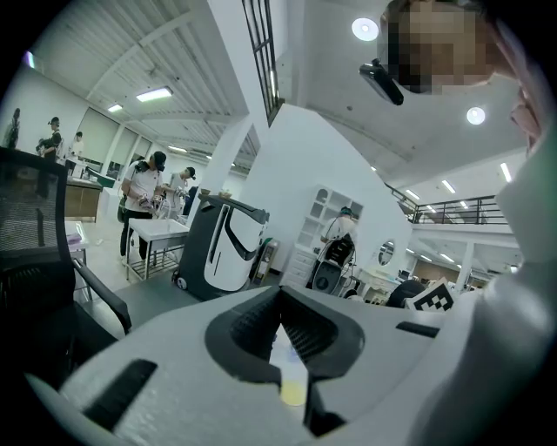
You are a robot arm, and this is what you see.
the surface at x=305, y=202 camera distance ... 2389 mm
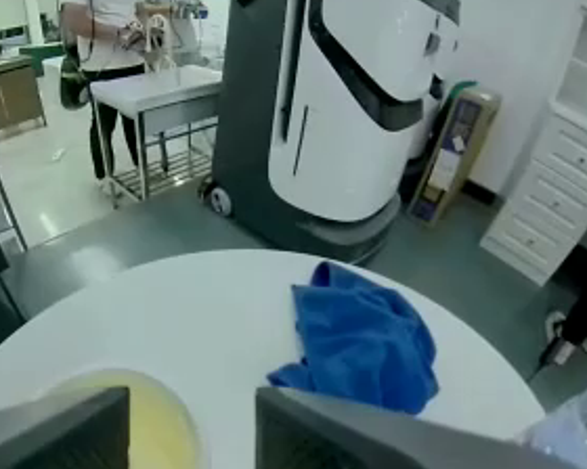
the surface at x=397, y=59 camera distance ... 834 mm
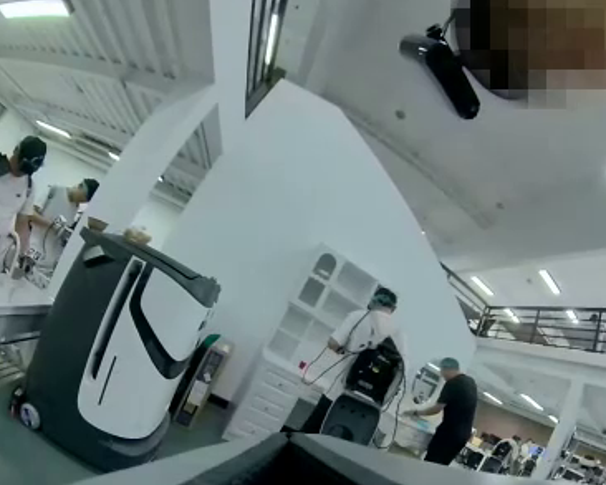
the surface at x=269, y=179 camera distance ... 2624 mm
